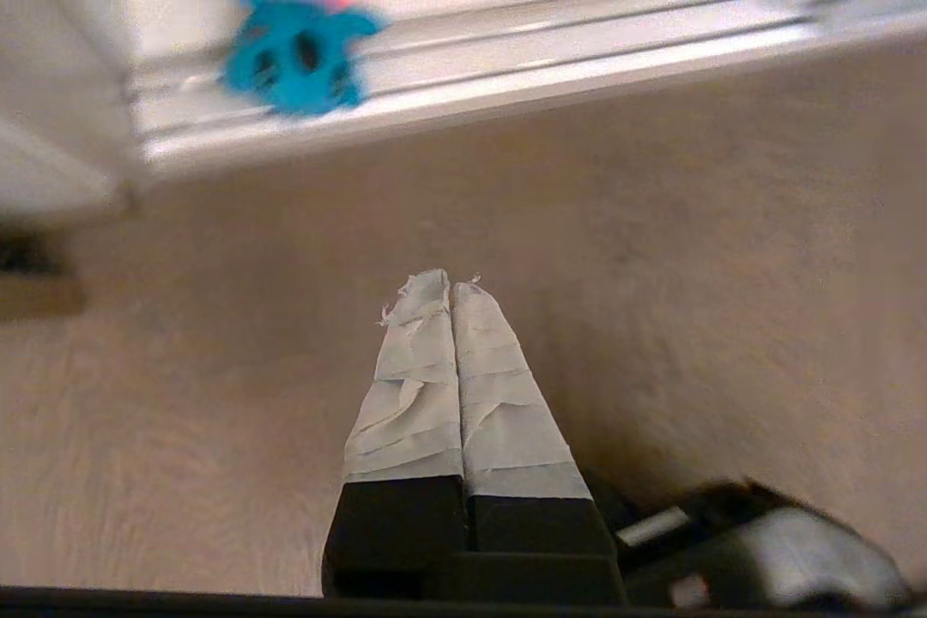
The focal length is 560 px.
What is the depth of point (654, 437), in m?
0.729
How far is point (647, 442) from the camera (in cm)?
72.7
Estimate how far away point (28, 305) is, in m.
0.520
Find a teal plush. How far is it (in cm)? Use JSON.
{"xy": [297, 56], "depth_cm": 48.9}
